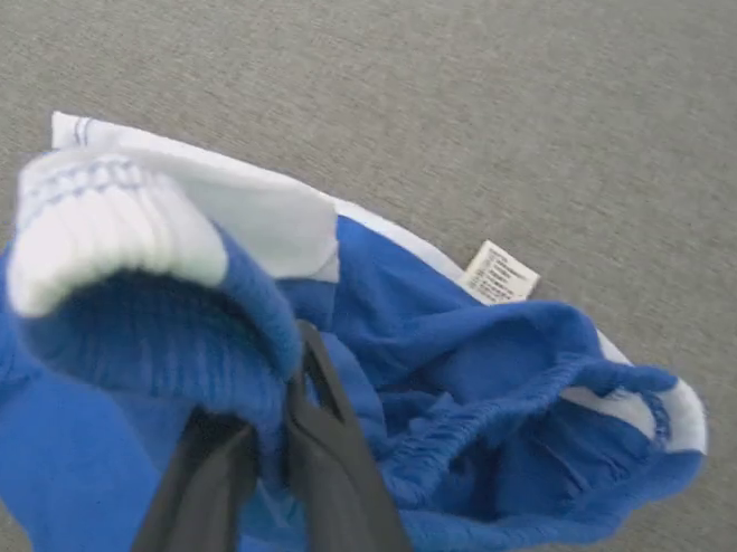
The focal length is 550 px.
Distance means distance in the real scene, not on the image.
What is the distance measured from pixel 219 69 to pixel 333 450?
0.258m

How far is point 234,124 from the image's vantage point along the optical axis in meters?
0.270

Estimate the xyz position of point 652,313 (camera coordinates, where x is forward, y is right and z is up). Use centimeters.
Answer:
(24.5, 11.4, -1.5)

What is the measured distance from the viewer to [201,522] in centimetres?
6.2

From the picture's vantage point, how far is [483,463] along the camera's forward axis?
195mm

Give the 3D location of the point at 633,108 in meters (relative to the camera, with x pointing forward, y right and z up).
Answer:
(0.286, 0.126, 0.081)

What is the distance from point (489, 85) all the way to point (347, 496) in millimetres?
258

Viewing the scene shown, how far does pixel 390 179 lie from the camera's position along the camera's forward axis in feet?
0.861

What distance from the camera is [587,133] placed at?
279 millimetres

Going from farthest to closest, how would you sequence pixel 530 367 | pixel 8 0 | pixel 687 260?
1. pixel 8 0
2. pixel 687 260
3. pixel 530 367

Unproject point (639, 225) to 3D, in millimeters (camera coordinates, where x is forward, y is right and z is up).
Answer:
(260, 115, 22)

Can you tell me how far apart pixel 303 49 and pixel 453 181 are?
110 mm

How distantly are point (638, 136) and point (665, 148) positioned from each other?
1.3 cm

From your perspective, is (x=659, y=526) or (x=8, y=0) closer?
(x=659, y=526)

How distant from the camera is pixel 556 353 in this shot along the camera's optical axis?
0.201 meters

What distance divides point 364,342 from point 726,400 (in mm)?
146

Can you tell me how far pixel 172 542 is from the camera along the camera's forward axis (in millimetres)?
59

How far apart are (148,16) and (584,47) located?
23.7cm

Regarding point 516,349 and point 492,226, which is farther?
point 492,226

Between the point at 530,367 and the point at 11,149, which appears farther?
the point at 11,149

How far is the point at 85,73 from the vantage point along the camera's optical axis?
0.280m

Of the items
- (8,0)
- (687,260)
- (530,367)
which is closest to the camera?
(530,367)

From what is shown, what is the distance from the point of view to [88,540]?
19.7cm
